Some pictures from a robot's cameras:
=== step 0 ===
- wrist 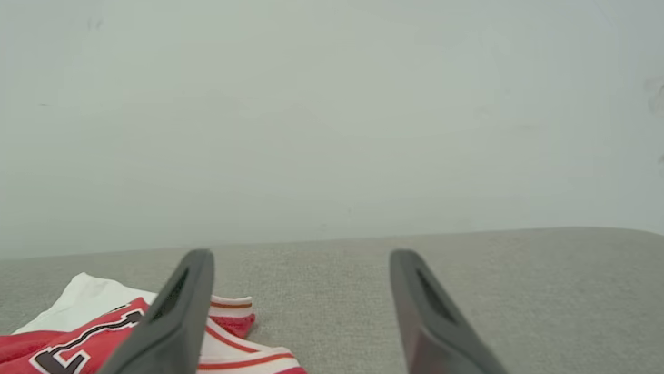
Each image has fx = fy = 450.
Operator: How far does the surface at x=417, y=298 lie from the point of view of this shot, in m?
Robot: 0.088 metres
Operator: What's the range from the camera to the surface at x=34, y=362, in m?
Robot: 0.202 metres
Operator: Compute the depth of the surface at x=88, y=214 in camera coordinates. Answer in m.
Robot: 0.657 metres
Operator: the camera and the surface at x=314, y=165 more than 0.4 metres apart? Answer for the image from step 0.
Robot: yes
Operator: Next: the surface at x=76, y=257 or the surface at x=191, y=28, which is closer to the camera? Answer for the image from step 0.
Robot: the surface at x=76, y=257
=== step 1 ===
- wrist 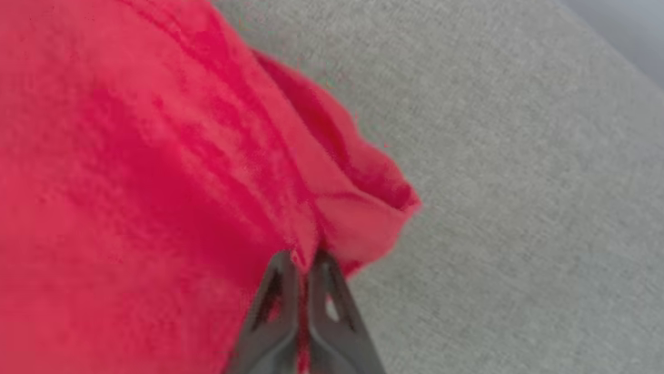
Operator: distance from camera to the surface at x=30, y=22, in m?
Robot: 0.166 metres
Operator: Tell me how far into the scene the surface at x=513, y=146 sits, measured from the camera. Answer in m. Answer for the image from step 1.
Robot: 0.198 metres
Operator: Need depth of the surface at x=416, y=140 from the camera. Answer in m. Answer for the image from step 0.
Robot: 0.624 metres
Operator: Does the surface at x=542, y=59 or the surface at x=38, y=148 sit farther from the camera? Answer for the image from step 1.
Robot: the surface at x=542, y=59
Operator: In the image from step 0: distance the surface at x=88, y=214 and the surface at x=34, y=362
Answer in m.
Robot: 0.511 metres
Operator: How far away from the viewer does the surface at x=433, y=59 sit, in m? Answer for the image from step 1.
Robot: 0.191 metres
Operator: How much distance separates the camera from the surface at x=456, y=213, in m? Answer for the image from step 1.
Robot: 0.190 metres
